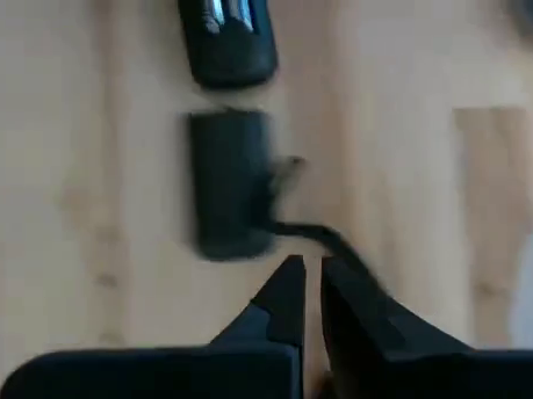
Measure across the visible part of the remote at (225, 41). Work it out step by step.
True size ≈ 4.3 cm
Endpoints: (185, 49), (273, 33)
Size in the image = √((273 - 185)² + (49 - 33)²) = 89 px
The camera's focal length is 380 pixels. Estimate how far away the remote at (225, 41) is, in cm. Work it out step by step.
Depth = focal length × true size / size in the image = 380 × 4.3 / 89 = 18.4 cm
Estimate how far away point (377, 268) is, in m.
0.185
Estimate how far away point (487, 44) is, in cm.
19.9
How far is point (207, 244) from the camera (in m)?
0.175
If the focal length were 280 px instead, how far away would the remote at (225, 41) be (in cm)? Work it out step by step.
Depth = focal length × true size / size in the image = 280 × 4.3 / 89 = 13.5 cm
